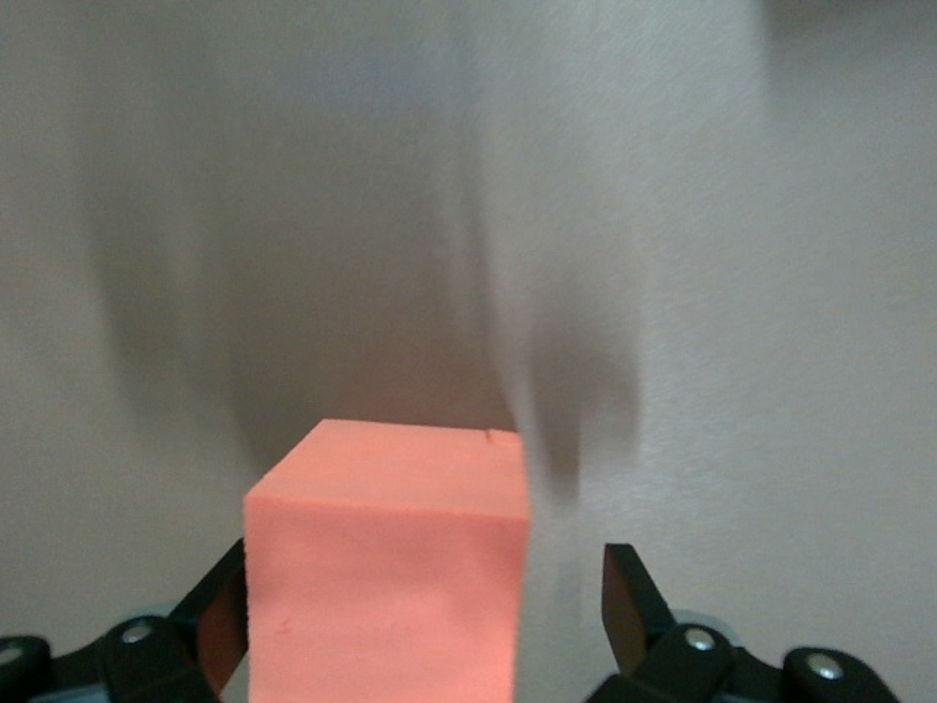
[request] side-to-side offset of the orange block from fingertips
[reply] 0.7 centimetres left
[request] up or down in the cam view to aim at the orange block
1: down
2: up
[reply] 2
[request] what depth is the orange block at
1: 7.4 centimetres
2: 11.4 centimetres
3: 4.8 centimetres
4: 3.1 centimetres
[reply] 2
